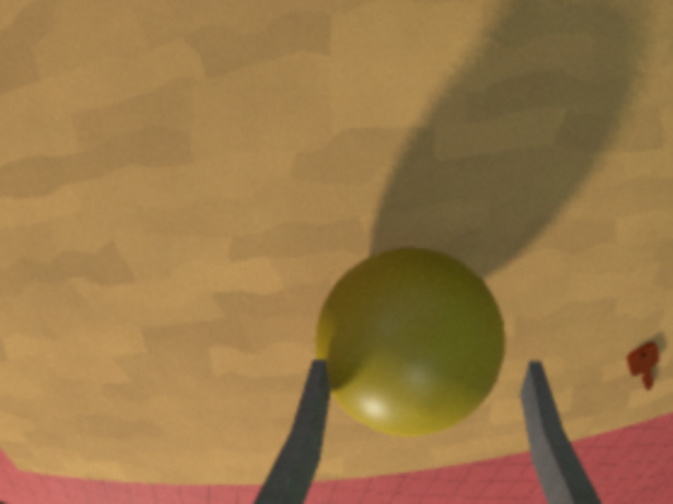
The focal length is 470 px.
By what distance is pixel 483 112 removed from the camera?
6.11 inches

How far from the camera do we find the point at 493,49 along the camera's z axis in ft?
0.473

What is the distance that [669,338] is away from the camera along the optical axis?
20.6 centimetres

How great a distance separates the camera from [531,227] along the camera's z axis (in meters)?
0.176

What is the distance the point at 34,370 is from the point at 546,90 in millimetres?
285

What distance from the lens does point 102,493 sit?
0.280 m

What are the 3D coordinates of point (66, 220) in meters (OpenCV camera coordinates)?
(-0.116, -0.012, 0.179)

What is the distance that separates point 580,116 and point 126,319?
8.29 inches

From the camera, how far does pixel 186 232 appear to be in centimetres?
18.1

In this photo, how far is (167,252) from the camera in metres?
0.185

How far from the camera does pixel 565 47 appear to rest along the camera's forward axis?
0.142 meters

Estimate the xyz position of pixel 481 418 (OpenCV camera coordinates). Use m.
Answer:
(0.075, 0.089, 0.230)

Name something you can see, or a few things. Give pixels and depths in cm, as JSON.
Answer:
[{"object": "ball", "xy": [411, 341], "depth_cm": 12.9}, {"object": "key", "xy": [645, 362], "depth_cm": 20.9}]
